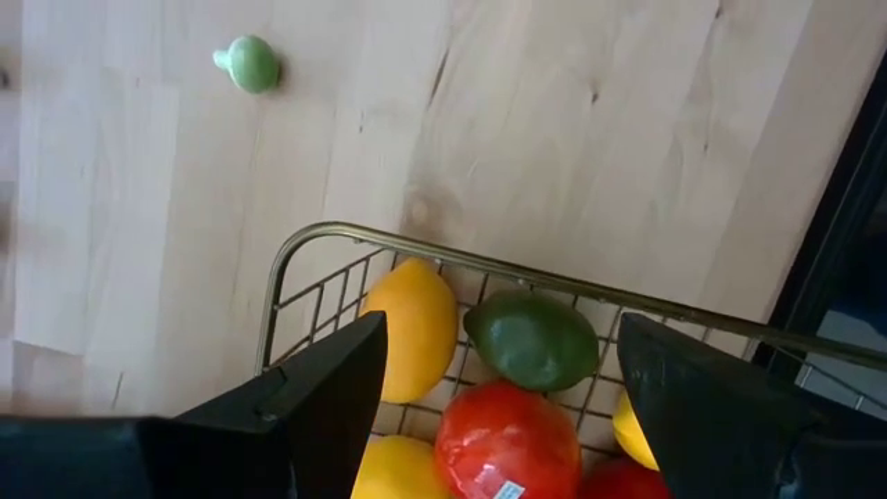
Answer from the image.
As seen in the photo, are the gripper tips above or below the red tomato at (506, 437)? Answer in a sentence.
The gripper tips appear above the red tomato at (506, 437) in the photo.

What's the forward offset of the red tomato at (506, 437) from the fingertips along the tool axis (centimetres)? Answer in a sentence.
Looking down the gripper's axis, the fingertips are behind the red tomato at (506, 437) by 9.1 cm.

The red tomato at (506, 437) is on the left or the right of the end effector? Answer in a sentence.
From the hand's current position, the red tomato at (506, 437) is to the right.

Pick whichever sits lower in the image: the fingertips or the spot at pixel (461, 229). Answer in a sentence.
The fingertips are lower in the image.

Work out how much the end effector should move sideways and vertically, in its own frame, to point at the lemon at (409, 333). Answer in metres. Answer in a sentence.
In gripper coordinates, pointing the fingers straight at the lemon at (409, 333) calls for a shift of 0.030 m to the left and 0.060 m down.

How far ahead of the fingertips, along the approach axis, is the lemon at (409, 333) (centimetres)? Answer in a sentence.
The approach-axis offset between the TCP and the lemon at (409, 333) is 10.5 cm.

